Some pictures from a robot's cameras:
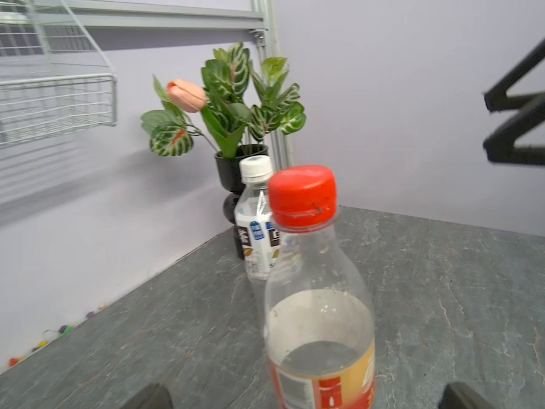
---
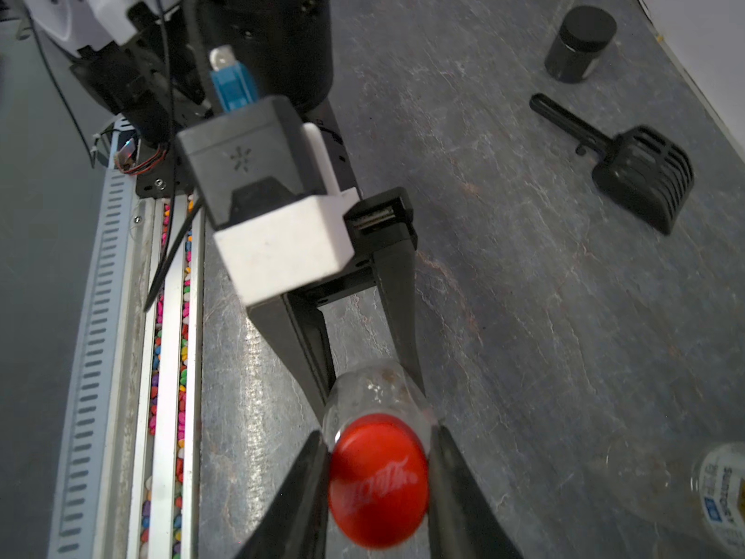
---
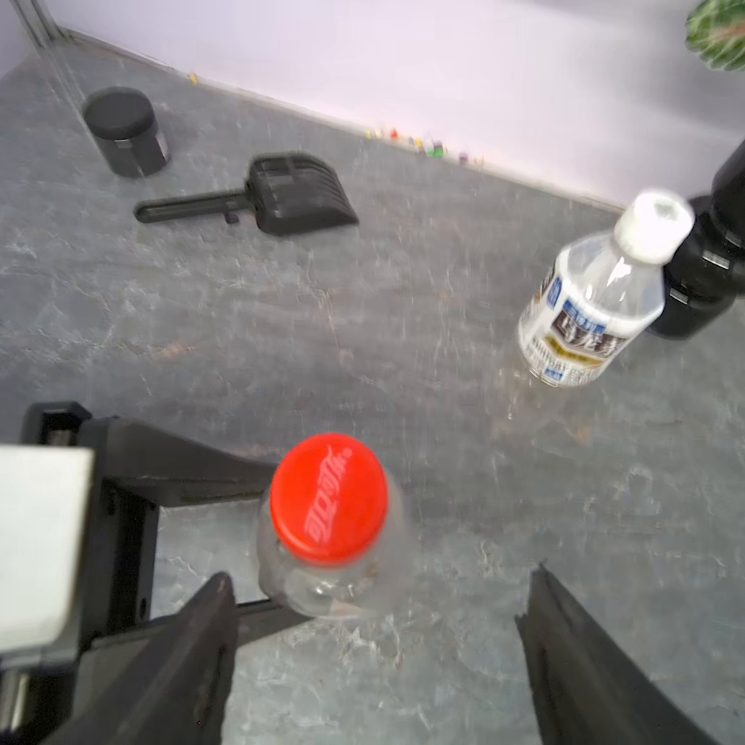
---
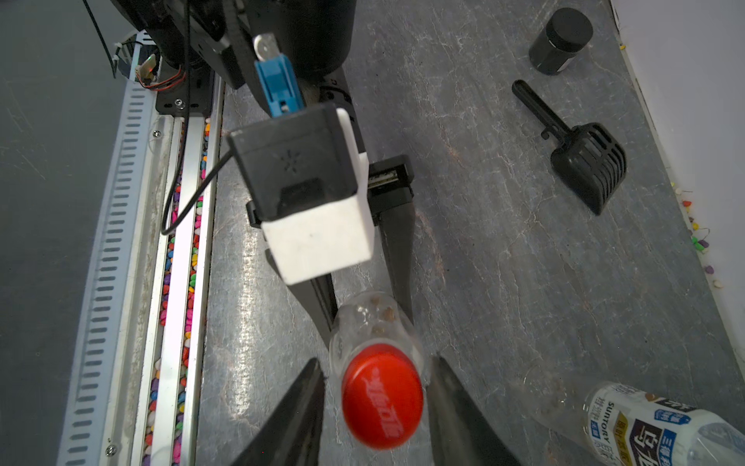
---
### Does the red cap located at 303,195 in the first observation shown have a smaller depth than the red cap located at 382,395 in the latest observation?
No

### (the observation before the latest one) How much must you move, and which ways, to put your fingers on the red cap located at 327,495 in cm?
Left by 1.3 cm, then up by 1.5 cm, then forward by 1.5 cm

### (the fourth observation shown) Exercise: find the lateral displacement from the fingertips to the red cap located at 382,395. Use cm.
Right by 0.2 cm

